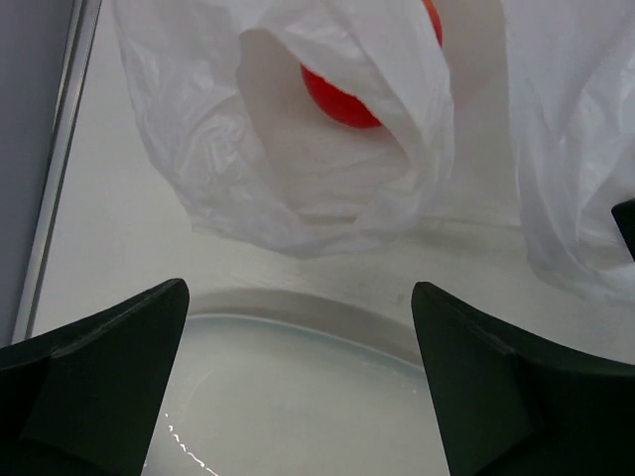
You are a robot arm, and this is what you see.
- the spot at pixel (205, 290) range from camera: 296 mm.
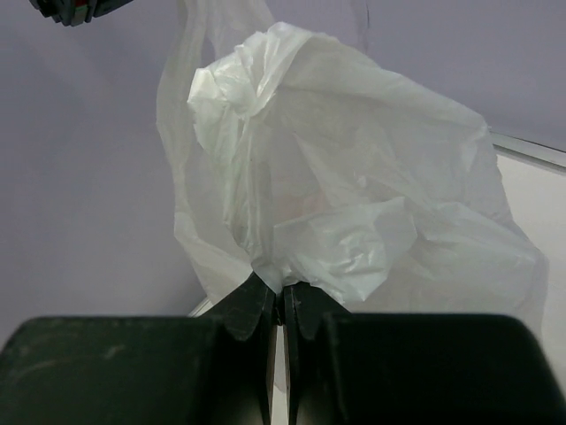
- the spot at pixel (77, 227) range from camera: 454 mm.
